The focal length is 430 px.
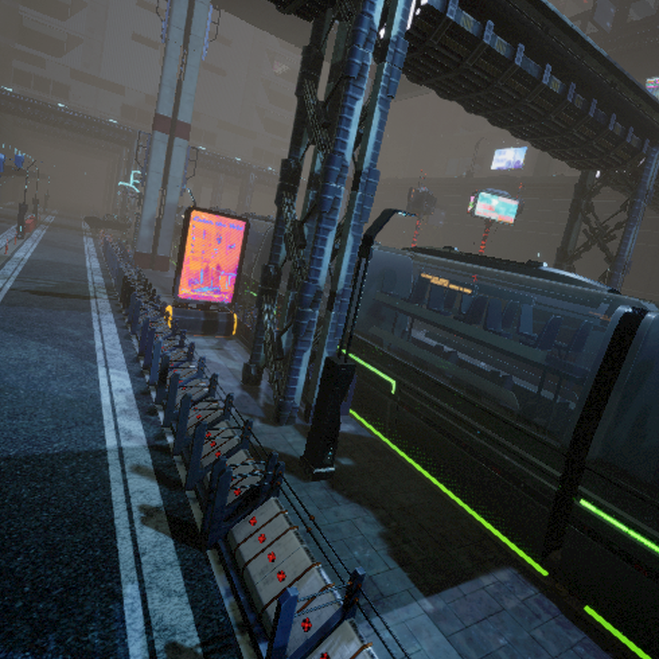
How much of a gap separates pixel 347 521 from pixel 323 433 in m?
1.65

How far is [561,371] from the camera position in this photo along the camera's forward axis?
786cm

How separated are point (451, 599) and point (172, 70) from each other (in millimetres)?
31846

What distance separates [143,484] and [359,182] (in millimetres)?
7667

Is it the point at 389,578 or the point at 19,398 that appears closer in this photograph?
the point at 389,578

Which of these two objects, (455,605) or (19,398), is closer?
(455,605)

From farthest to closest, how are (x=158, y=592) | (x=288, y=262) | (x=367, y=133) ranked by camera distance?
1. (x=288, y=262)
2. (x=367, y=133)
3. (x=158, y=592)

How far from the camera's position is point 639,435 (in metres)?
7.28

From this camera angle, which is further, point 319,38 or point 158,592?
point 319,38

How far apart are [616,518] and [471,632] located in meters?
2.79

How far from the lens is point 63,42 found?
252 ft

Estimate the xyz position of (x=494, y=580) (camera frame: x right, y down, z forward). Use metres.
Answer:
(2.73, 4.09, 7.05)

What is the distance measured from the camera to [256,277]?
2067 cm

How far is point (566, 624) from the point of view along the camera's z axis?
20.9 ft

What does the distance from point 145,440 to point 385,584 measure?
5.55m

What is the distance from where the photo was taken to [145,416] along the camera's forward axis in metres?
10.4

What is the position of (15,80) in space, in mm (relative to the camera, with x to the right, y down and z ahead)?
(-52356, -42272, 75468)

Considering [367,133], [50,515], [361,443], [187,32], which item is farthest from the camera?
[187,32]

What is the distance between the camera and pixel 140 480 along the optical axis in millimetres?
8026

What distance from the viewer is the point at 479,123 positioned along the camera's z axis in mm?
60473

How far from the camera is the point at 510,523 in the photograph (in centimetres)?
817

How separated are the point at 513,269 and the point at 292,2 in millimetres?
8318

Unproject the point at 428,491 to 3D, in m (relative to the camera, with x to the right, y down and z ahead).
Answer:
(2.18, 3.47, 9.33)
